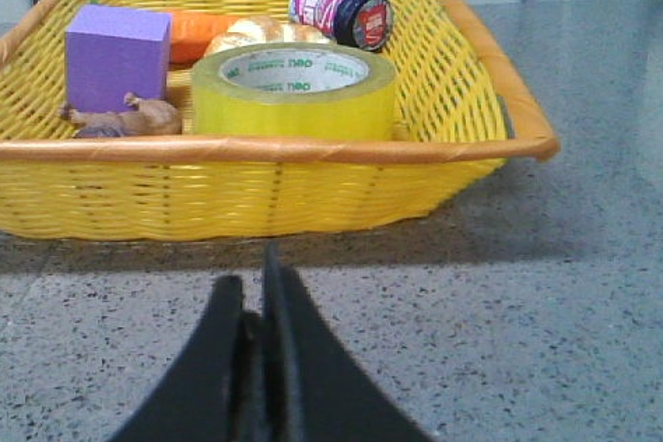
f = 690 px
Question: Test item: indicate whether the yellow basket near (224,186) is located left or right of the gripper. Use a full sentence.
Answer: The yellow basket near (224,186) lies to the gripper's left.

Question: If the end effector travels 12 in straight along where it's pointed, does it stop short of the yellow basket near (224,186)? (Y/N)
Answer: N.

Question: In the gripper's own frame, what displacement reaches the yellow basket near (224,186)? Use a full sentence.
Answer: Using the gripper's own axes, the move from the fingertips to the yellow basket near (224,186) is 0.5 in to the left, 2.0 in down and 6.6 in forward.

